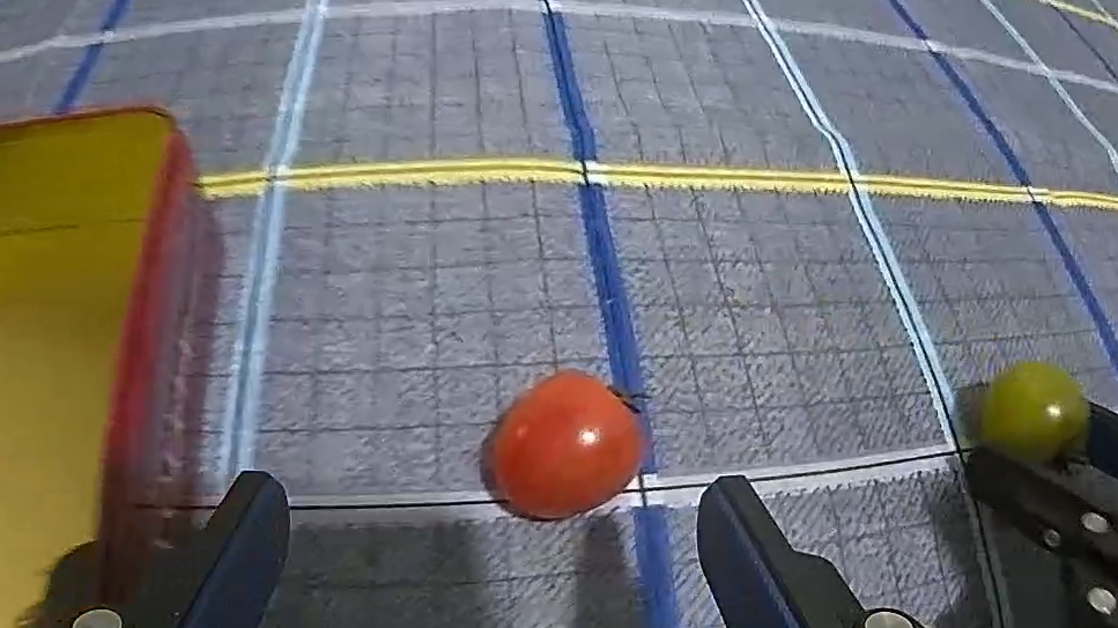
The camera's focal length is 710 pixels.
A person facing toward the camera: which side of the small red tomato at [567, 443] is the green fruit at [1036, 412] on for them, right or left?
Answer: left
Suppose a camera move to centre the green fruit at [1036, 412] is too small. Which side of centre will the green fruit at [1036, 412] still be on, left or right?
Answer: right
